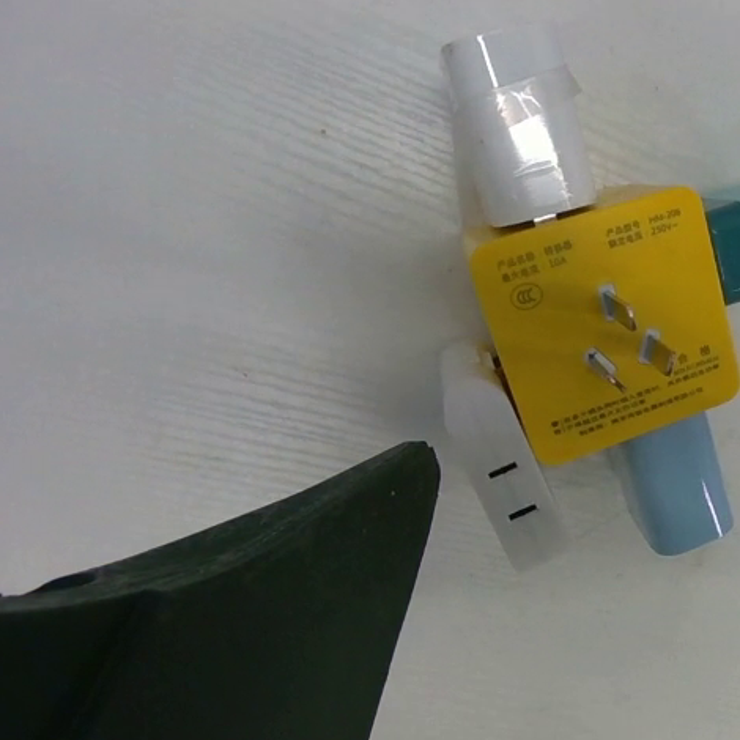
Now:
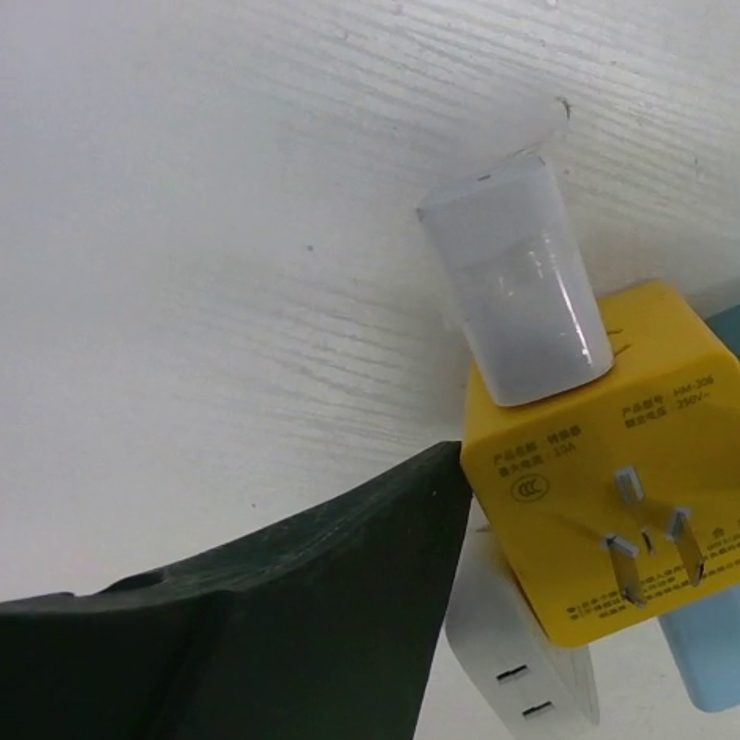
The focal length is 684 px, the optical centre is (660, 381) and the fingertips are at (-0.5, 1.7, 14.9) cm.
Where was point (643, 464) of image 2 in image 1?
[621, 284]
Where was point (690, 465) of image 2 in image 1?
[660, 290]
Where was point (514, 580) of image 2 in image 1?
[505, 387]
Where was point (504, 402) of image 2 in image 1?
[503, 222]
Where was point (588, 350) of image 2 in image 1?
[576, 184]
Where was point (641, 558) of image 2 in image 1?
[617, 376]
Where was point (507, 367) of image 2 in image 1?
[510, 190]
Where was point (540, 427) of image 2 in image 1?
[538, 239]
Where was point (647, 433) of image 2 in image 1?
[626, 255]
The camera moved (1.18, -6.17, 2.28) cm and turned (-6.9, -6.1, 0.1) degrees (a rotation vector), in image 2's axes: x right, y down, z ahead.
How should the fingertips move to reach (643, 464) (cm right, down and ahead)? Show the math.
In image 1: (621, 284)
Lens distortion: small
Corrected for the turn = (621, 284) rotated by (6.9, 6.1, -0.1) degrees = (694, 198)
Parallax in y = 198 − 464 = -266 px
Pixels from centre = 198 − 381 = -183 px
Depth = (focal length × move down − pixels from centre × move ahead) / parallax = (684 × (-6.17) − (-183) × 2.28) / (-266) = (-4220.28 − (-417.24)) / (-266) = -3803.04 / (-266) = 14.3 cm
Right of the camera = (x − centre x) × depth / focal length = (643 − 660) × 14.3 / 684 = -0.4 cm
Down from the camera = (y − centre y) × depth / focal length = (464 − 381) × 14.3 / 684 = 1.7 cm
Offset = (right, down, depth) − fingertips = (-0.4, 1.7, 14.3) − (-0.5, 1.7, 14.9) = (0.1, 0.0, -0.6) cm
Between the fingers? yes
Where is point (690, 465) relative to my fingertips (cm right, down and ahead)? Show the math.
In image 1: (660, 290)
Lens distortion: small
Corrected for the turn = (660, 290) rotated by (6.9, 6.1, -0.1) degrees = (734, 203)
Parallax in y = 203 − 465 = -262 px
Pixels from centre = 203 − 381 = -178 px
Depth = (focal length × move down − pixels from centre × move ahead) / parallax = (684 × (-6.17) − (-178) × 2.28) / (-262) = (-4220.28 − (-405.84)) / (-262) = -3814.44 / (-262) = 14.6 cm
Right of the camera = (x − centre x) × depth / focal length = (690 − 660) × 14.6 / 684 = 0.6 cm
Down from the camera = (y − centre y) × depth / focal length = (465 − 381) × 14.6 / 684 = 1.8 cm
Offset = (right, down, depth) − fingertips = (0.6, 1.8, 14.6) − (-0.5, 1.7, 14.9) = (1.1, 0.1, -0.3) cm
Between the fingers? yes
